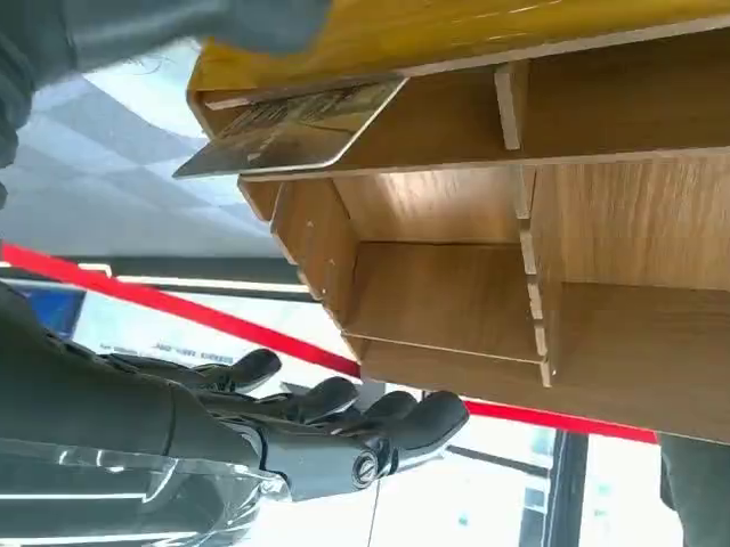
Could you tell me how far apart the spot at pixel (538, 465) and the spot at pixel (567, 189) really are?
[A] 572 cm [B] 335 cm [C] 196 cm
[B] 335 cm
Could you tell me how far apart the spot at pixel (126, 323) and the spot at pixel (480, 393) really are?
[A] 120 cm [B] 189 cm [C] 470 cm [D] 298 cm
[C] 470 cm
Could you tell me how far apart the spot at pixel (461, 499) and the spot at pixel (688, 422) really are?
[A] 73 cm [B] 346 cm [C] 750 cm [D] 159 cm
[B] 346 cm
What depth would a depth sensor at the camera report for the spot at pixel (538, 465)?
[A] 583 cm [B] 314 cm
[B] 314 cm
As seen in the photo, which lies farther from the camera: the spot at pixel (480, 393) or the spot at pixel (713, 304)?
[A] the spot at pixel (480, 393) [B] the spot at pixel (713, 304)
[A] the spot at pixel (480, 393)
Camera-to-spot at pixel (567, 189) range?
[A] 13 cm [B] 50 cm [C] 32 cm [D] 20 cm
[D] 20 cm
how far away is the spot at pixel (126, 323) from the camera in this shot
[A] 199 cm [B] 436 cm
[B] 436 cm
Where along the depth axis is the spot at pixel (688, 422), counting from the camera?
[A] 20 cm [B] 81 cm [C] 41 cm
[A] 20 cm
